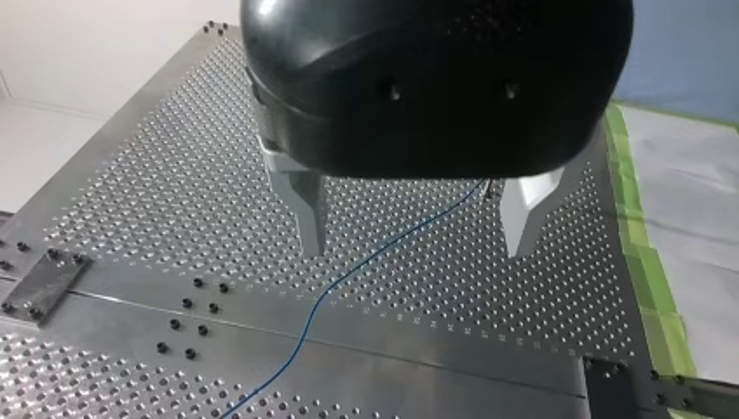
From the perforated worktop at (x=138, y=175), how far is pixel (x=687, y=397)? About 73.4 cm.
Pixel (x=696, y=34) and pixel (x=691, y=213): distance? About 63.2 cm.
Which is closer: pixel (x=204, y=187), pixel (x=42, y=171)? Pixel (x=204, y=187).
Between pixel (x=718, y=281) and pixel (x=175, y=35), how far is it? About 158.1 cm.
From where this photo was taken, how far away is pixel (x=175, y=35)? About 165.4 cm.
